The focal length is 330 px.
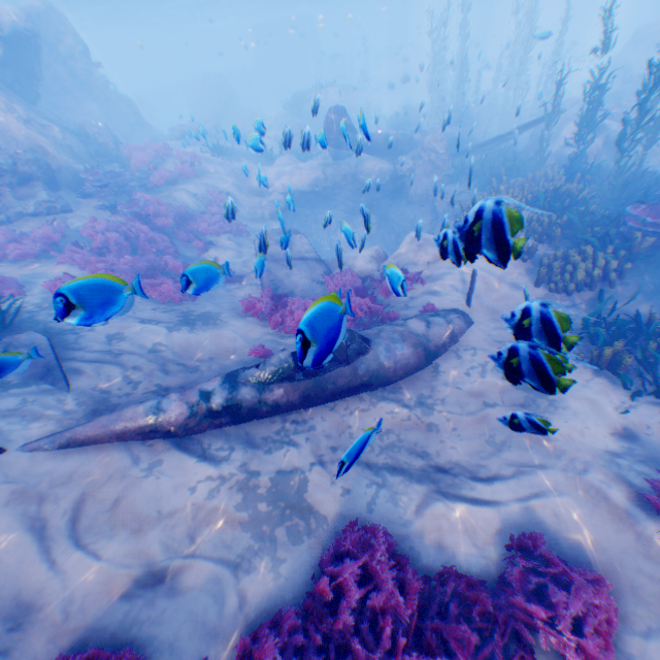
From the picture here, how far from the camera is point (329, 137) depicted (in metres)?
16.3

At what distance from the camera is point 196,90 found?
133 ft

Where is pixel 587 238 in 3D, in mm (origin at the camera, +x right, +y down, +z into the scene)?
(6365, -2258, 8164)

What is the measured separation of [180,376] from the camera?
631cm

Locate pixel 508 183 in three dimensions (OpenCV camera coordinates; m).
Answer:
(6.97, -5.73, 12.86)

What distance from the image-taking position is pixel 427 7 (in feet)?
228

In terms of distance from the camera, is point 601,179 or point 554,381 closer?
point 554,381

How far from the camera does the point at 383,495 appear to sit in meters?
4.89

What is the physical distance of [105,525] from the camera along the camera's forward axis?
400 centimetres

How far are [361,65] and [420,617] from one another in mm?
63025

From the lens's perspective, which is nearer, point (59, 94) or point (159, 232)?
point (159, 232)

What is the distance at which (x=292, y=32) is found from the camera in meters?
37.4

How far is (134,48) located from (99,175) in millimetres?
92947

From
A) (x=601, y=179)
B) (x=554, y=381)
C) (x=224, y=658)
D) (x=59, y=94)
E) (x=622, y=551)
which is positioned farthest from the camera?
(x=59, y=94)

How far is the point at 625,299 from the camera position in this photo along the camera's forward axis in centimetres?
780

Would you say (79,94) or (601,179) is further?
(79,94)

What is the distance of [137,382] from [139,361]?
62 centimetres

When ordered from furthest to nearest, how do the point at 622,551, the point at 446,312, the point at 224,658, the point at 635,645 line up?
the point at 446,312
the point at 622,551
the point at 635,645
the point at 224,658

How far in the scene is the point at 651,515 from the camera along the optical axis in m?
4.45

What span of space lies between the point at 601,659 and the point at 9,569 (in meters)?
6.25

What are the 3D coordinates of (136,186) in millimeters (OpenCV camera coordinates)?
(-8643, -6430, 14750)

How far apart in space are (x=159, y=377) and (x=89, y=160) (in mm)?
14518

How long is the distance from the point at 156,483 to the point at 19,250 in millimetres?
9989
